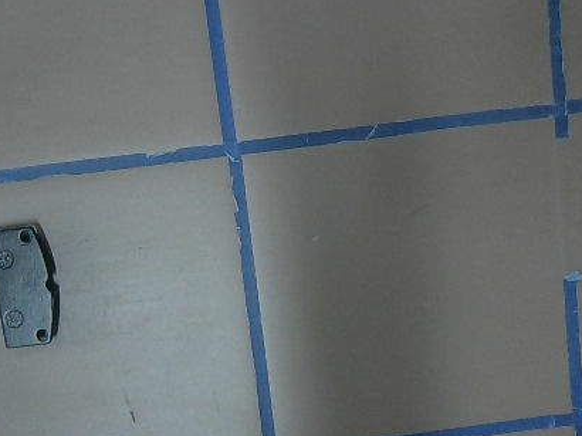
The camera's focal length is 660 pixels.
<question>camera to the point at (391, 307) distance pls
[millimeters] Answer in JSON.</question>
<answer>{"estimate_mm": 498}</answer>
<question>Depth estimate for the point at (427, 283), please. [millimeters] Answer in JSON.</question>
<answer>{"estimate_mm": 497}</answer>
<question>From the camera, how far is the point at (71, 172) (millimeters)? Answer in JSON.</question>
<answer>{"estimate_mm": 484}</answer>
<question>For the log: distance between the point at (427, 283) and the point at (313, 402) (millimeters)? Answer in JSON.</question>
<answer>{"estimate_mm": 127}</answer>
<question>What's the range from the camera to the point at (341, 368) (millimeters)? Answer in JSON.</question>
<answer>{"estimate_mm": 502}</answer>
